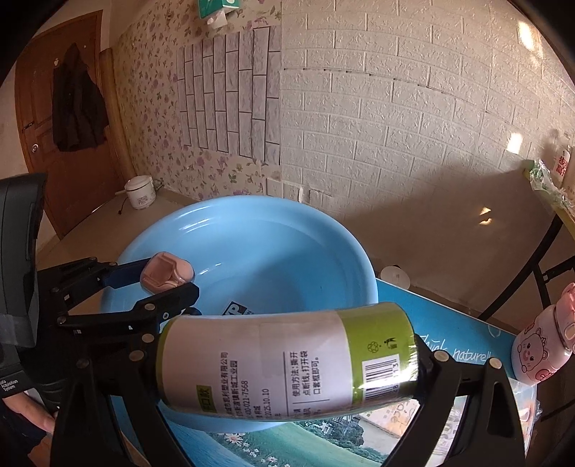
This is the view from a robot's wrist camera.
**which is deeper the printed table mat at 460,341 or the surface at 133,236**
the surface at 133,236

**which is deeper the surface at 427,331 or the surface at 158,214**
the surface at 158,214

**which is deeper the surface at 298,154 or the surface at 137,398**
the surface at 298,154

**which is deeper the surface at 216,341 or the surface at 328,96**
the surface at 328,96

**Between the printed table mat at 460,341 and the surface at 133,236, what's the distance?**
162.6cm

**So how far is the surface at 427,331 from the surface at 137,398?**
30.3cm

